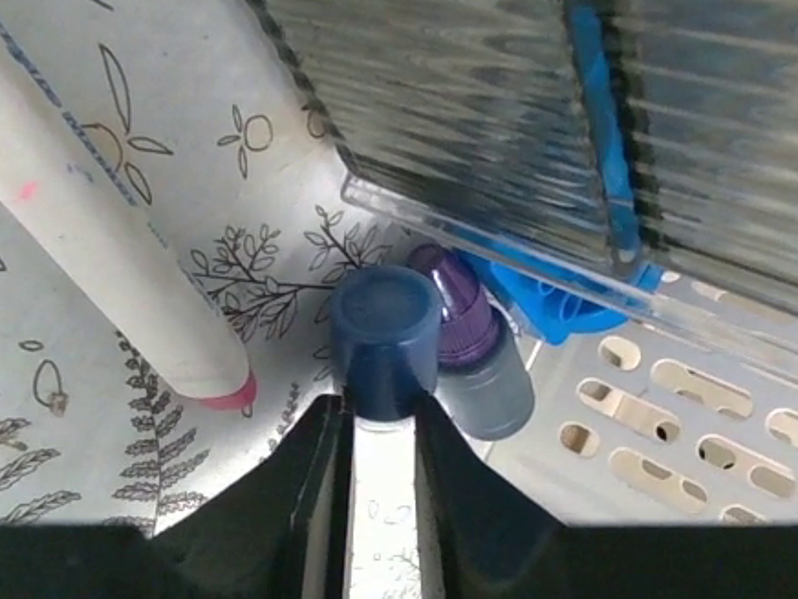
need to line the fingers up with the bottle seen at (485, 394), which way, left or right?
right

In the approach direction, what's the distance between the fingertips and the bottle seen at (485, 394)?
1.4 centimetres

